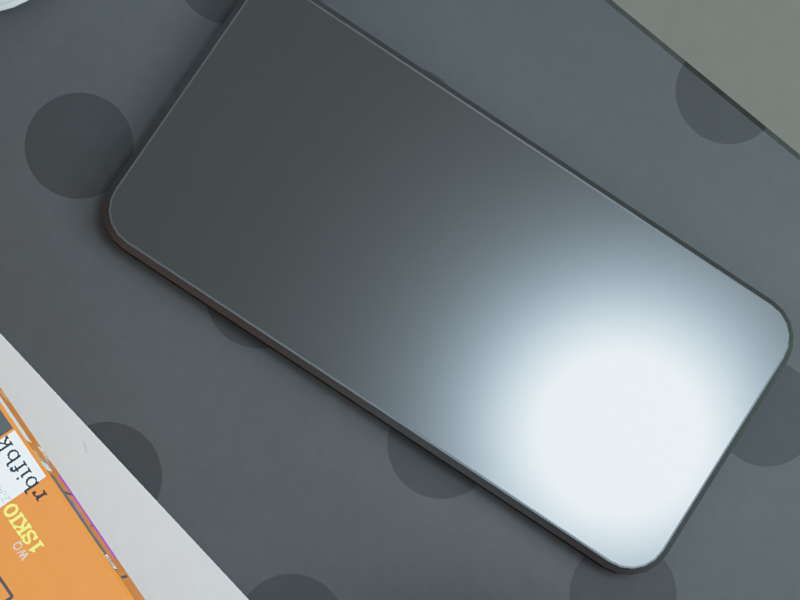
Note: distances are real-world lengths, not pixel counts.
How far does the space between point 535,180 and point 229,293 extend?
3.13 inches

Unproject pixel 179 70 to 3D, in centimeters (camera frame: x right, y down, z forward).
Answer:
(-5.4, -5.7, 50.0)

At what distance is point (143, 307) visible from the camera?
49.2cm

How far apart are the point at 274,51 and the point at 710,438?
142mm

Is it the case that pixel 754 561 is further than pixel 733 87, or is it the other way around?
pixel 733 87

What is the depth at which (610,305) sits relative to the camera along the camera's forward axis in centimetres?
49.3

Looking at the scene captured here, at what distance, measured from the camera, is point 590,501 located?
0.487m

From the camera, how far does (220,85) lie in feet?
1.614

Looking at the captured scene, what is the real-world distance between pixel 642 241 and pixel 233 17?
0.114 meters

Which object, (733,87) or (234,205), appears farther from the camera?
(733,87)

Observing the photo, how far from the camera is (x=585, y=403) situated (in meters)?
0.490

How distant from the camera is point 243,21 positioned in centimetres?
49.4

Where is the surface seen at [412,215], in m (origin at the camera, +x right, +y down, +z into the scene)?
(0.003, -0.021, 0.492)

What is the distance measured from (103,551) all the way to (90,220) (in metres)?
0.088

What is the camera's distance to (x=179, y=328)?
492 mm

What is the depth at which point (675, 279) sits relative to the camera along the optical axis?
0.495m

